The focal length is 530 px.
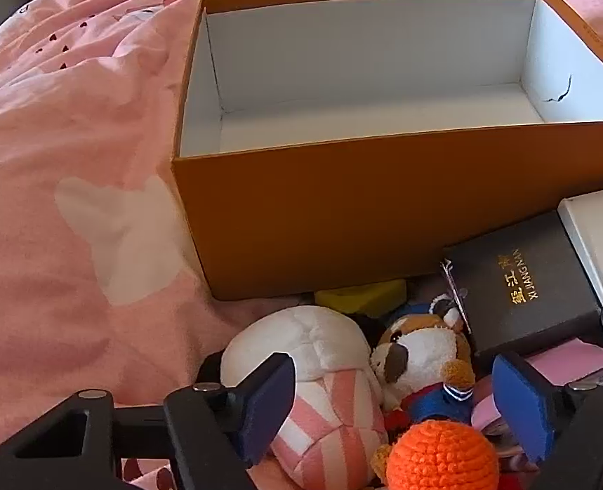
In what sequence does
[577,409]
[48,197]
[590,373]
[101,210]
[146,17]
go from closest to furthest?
[577,409] < [590,373] < [48,197] < [101,210] < [146,17]

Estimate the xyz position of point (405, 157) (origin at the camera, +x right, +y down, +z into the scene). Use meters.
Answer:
(0.052, -0.045, 0.261)

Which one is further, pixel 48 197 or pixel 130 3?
pixel 130 3

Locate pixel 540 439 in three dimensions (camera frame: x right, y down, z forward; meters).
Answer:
(0.045, 0.038, 0.089)

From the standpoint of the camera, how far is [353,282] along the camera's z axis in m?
0.34

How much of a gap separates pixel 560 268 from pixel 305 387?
162 mm

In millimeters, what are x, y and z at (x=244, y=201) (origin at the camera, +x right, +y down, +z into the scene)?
(-30, -23, 274)

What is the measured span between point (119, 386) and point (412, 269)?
0.19 metres

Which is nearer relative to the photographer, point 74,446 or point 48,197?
point 74,446

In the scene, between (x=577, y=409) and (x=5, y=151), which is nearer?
(x=577, y=409)

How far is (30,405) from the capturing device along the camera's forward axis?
0.21 metres

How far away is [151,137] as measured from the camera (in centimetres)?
42.8

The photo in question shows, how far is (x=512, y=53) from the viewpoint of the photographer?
452 millimetres

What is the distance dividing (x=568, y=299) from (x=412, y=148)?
0.402ft

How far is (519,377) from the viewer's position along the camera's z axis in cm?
10.7

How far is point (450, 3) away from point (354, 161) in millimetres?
247

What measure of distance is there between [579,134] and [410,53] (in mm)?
230

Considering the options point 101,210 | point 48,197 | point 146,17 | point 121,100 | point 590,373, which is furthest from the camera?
point 146,17

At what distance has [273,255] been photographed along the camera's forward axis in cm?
30.9

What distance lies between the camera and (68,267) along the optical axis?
0.28 meters

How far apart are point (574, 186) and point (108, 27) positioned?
53.8 centimetres

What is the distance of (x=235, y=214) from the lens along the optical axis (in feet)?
0.92

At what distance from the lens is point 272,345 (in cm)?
25.9
